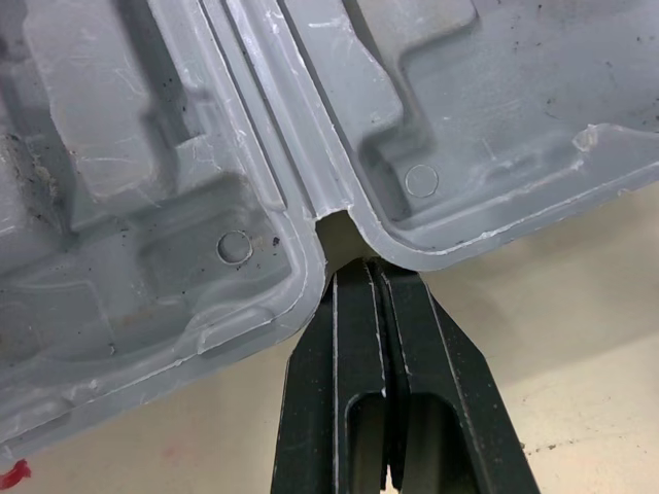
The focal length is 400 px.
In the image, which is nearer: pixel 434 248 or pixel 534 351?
pixel 434 248

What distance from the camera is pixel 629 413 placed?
0.109 metres

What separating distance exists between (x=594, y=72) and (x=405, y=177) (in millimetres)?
52

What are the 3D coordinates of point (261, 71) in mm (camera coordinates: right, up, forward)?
(-15, 38, 86)

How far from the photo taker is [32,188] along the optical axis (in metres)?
0.095

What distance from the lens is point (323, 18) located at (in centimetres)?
8.7

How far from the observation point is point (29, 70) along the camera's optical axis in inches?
3.80

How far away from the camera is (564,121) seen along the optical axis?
0.095 m

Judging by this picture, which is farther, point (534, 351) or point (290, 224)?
point (534, 351)

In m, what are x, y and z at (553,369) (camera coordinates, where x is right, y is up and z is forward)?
(0.061, -0.033, 0.109)

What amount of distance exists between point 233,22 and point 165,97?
0.025 m

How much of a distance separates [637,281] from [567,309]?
20mm

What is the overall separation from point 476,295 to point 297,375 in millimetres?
60

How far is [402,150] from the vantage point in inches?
3.84

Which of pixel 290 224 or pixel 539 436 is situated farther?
pixel 539 436

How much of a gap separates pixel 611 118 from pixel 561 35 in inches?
0.93

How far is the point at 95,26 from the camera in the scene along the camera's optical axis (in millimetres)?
92

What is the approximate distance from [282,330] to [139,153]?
52 millimetres

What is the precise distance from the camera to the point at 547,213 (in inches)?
3.24

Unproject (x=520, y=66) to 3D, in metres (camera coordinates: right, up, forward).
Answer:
(0.046, 0.044, 0.097)

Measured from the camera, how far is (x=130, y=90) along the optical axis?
9.2 cm
